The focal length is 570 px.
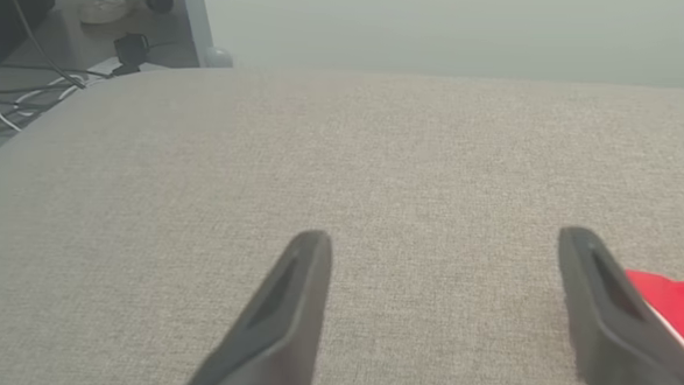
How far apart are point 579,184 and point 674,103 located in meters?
0.171

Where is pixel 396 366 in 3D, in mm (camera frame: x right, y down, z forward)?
(24, 76, 249)

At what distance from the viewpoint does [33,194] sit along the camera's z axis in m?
0.387

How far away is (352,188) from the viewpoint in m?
0.353

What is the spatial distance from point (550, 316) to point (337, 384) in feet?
0.338

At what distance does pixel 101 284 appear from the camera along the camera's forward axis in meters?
0.312

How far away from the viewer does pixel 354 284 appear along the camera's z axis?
11.36 inches

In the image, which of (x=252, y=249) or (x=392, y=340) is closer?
(x=392, y=340)

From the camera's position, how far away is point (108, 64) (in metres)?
1.536

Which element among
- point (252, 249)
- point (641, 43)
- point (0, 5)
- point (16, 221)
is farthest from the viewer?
point (0, 5)

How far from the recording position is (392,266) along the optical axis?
29.5cm

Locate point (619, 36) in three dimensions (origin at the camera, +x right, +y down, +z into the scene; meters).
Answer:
(0.369, -0.211, 0.716)

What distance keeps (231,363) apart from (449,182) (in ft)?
0.932

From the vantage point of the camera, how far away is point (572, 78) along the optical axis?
766 mm

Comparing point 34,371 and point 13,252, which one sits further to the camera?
point 13,252

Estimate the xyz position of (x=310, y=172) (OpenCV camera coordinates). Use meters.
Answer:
(-0.018, -0.013, 0.372)

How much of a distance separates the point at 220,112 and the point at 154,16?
5.231 ft

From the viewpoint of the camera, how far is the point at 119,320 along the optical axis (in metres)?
0.291

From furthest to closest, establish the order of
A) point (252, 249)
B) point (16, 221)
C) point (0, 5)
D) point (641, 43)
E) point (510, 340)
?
point (0, 5) > point (641, 43) > point (16, 221) > point (252, 249) > point (510, 340)

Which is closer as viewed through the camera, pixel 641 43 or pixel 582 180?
pixel 582 180

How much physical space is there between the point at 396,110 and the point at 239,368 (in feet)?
1.227

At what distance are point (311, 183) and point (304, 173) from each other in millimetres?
13

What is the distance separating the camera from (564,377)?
23.3 centimetres
